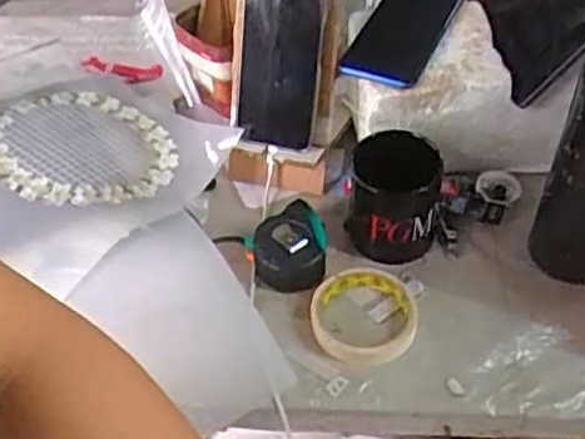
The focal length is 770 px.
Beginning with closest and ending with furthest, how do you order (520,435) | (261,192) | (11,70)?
(520,435)
(261,192)
(11,70)

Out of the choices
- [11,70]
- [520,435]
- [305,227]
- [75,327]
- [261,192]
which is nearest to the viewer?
[75,327]

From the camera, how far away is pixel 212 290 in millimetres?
676

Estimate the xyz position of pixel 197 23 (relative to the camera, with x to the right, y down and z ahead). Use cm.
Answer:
(-11.3, -23.3, 90.9)

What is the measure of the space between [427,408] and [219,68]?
0.428m

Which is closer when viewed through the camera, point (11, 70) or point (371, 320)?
point (371, 320)

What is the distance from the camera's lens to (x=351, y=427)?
65.7 centimetres

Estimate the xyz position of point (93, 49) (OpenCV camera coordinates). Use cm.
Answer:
(-26.8, -22.9, 102.7)

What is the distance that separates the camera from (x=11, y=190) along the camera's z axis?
0.727 metres

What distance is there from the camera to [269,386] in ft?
2.137

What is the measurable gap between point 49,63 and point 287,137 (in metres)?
0.401

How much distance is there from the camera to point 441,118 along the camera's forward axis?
2.487 feet

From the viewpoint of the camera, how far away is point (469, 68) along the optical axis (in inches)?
29.07

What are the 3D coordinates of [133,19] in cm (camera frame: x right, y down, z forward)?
(-21.0, -26.4, 100.8)

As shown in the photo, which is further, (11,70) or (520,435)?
(11,70)

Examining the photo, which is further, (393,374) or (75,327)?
(393,374)

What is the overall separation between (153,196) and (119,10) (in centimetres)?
41.4

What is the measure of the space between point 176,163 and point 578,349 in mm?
423

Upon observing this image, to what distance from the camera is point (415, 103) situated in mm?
731

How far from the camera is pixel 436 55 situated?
770 millimetres

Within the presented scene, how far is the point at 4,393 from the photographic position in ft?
1.033

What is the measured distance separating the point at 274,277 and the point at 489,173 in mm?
246

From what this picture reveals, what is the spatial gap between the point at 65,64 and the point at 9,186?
11.96 inches
